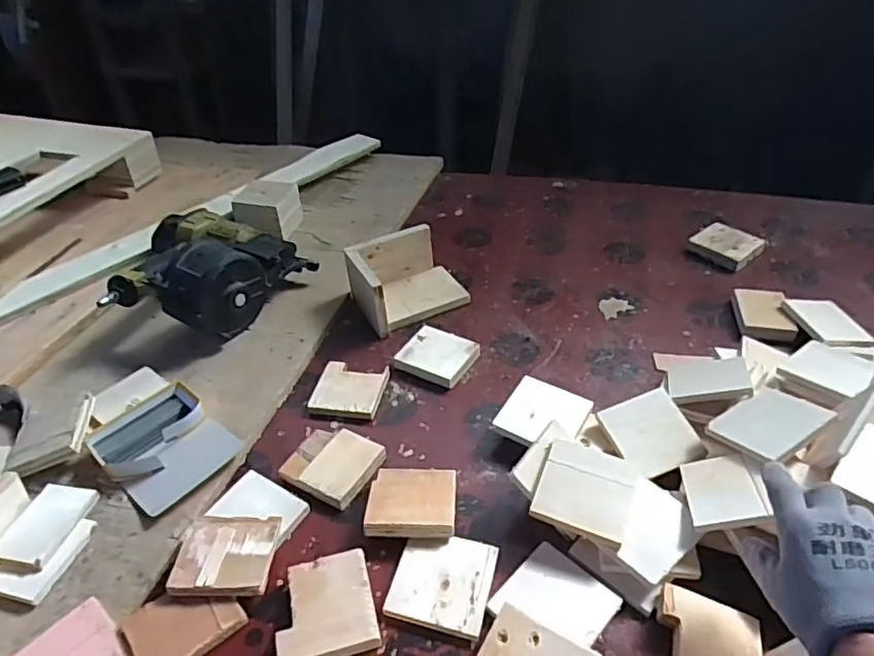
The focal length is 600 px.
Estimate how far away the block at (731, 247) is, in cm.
101.0
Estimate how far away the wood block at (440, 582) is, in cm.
58.3
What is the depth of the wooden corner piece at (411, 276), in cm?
93.1
